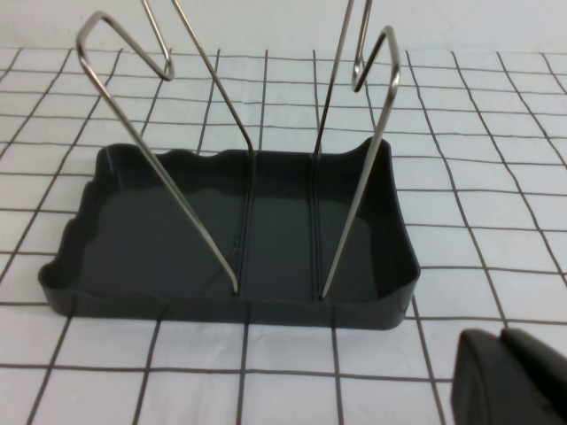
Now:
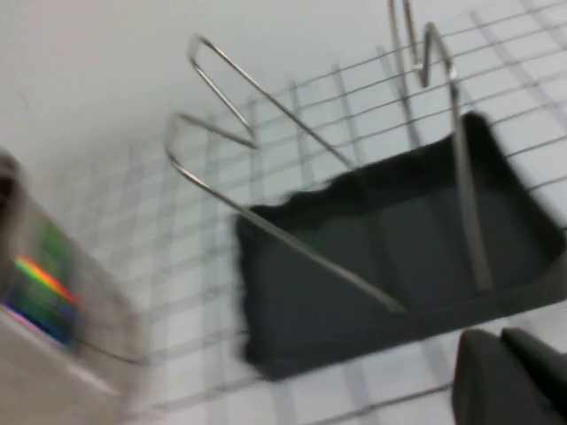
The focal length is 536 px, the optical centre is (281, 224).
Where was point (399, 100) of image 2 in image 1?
[317, 106]
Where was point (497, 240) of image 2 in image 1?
[362, 261]
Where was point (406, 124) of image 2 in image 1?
[316, 129]
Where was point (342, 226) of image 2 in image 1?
[221, 201]
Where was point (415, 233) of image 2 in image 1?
[290, 231]
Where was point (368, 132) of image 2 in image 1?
[277, 124]
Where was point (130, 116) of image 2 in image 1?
[34, 15]
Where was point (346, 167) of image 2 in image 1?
[247, 147]
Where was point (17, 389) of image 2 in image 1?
out of view
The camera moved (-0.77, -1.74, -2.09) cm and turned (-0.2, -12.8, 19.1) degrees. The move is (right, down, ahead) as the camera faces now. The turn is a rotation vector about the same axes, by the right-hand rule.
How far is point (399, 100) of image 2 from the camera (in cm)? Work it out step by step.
Same point in image 1: (317, 106)
Lens distortion: small
Corrected for the turn = (317, 106) rotated by (0.2, 12.8, -19.1) degrees = (396, 75)
Shift in y = 75 − 100 = -25 px
Pixels from centre = 75 − 224 = -149 px
Depth = (focal length × move down − pixels from centre × move ahead) ÷ shift = (536 × (-1.74) − (-149) × (-2.09)) ÷ (-25) = (-932.64 − 311.41) ÷ (-25) = -1244.05 ÷ (-25) = 49.8 cm
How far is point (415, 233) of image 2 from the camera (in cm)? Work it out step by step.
Same point in image 1: (290, 231)
Lens distortion: small
Corrected for the turn = (290, 231) rotated by (0.2, 12.8, -19.1) degrees = (412, 206)
Shift in y = 206 − 233 = -27 px
Pixels from centre = 206 − 224 = -18 px
Depth = (focal length × move down − pixels from centre × move ahead) ÷ shift = (536 × (-1.74) − (-18) × (-2.09)) ÷ (-27) = (-932.64 − 37.62) ÷ (-27) = -970.26 ÷ (-27) = 35.9 cm
